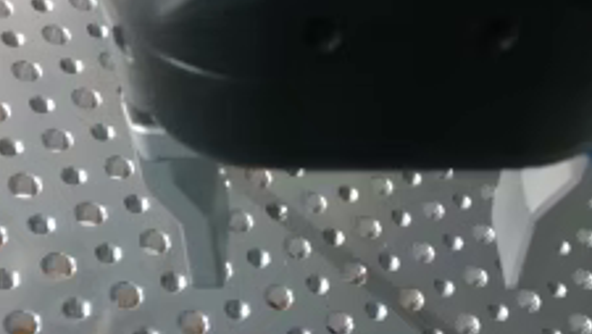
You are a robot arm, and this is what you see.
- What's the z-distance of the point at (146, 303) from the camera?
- Its depth is about 22.1 cm.
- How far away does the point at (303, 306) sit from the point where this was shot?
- Looks like 23.7 cm.
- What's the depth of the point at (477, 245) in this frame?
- I'd say 27.4 cm.
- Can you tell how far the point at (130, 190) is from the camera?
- 24.2 cm or so.
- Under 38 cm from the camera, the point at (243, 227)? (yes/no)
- yes
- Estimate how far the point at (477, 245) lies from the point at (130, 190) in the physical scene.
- I'd say 11.9 cm.
